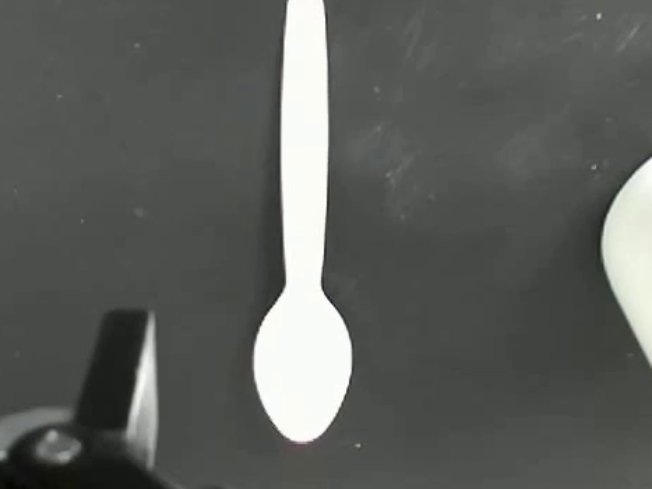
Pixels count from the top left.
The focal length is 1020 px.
Q1. Who's farther from the camera here, the surface at (573, 421) or the surface at (222, 194)? Format: JSON
A1. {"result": "surface at (573, 421)"}

Q2. Using depth, how far is the surface at (335, 7) from the surface at (222, 194) in mm? A rough figure will do. Format: JSON
A2. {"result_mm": 67}

Q3. Tell me if the surface at (335, 7) is farther away than the surface at (184, 352). Format: JSON
A3. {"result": false}

Q4. For this image, determine the depth of the surface at (353, 281). Answer in mm. A rough figure will do. Format: JSON
A4. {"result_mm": 333}

Q5. How far does the surface at (511, 426) lie from the point of view of this shot in mm? A rough figure will do. Format: JSON
A5. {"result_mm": 367}

Q6. Please tell me the depth of the surface at (358, 421) as seen from the camera. Answer in mm. A rough figure will do. Format: JSON
A6. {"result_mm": 360}

Q7. How far does the surface at (353, 281) sit from the surface at (184, 352) in mm? A rough figure will do. Format: JSON
A7. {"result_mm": 62}

